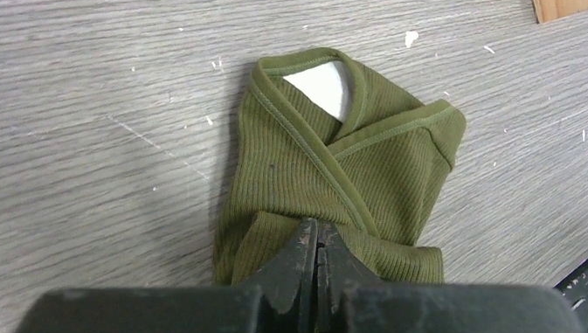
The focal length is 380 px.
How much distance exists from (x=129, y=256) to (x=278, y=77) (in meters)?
0.09

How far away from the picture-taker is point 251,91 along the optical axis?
0.15 meters

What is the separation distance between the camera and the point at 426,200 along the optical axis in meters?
0.18

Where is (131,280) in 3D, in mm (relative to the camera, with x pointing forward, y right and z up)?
(138, -58, -41)

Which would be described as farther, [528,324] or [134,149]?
[134,149]

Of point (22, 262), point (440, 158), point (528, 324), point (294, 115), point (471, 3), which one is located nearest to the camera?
point (528, 324)

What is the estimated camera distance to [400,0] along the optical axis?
0.642 feet

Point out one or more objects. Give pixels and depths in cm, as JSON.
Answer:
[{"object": "olive underwear", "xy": [344, 193], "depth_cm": 16.2}]

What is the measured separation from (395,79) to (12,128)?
0.16m

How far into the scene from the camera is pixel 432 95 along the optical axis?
0.20 m

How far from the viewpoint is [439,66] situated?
0.21m

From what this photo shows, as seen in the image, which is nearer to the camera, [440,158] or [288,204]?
[288,204]

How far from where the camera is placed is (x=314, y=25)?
173mm

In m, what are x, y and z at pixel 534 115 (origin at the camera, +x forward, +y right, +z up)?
(0.248, 0.165, 0.035)

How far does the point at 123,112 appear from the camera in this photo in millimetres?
138

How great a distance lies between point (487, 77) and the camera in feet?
0.74

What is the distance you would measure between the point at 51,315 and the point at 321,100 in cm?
14.9
